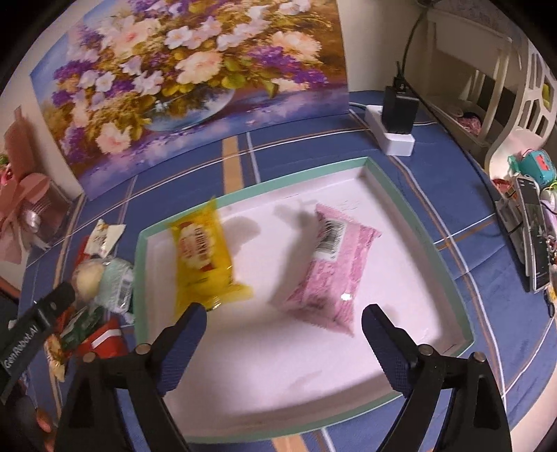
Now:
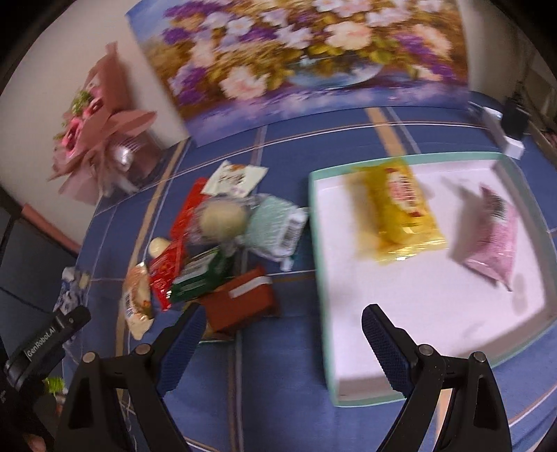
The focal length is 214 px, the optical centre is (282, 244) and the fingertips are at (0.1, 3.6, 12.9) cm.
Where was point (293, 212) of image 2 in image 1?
[125, 273]
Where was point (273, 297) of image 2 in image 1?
[120, 347]
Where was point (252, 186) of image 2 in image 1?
[112, 245]
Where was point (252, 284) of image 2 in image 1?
[103, 337]
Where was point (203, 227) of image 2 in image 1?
[78, 288]
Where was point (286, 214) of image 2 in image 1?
[121, 275]
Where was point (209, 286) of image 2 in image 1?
[78, 339]
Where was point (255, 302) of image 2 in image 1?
[105, 351]
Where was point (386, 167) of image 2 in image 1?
[182, 222]
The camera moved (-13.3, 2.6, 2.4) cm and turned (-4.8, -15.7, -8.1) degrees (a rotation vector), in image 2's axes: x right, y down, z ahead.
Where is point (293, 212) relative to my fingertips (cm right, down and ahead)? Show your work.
Match in image 1: (125, 273)
Lens distortion: too large to triangulate
Depth by eye ≈ 21.5 cm
Right of the camera = (x − centre x) × depth / focal length = (293 − 282) × 21.5 / 214 = 1.1 cm
Down from the camera = (y − centre y) × depth / focal length = (212 − 244) × 21.5 / 214 = -3.2 cm
From the fingertips = (right, down, depth) − fingertips = (1.1, -3.2, 21.5) − (0.1, 3.6, 12.9) = (1.0, -6.8, 8.6) cm
Between the fingers? no
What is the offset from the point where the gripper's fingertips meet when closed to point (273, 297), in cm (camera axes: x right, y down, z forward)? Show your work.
Match in image 1: (120, 347)
Lens distortion: too large to triangulate
Depth by eye ≈ 19.7 cm
Right of the camera = (x − centre x) × depth / focal length = (273 − 282) × 19.7 / 214 = -0.8 cm
Down from the camera = (y − centre y) × depth / focal length = (297 − 244) × 19.7 / 214 = 4.9 cm
From the fingertips = (right, down, depth) − fingertips = (-0.8, 4.9, 19.7) − (0.1, 3.6, 12.9) = (-0.9, 1.3, 6.8) cm
Between the fingers? no
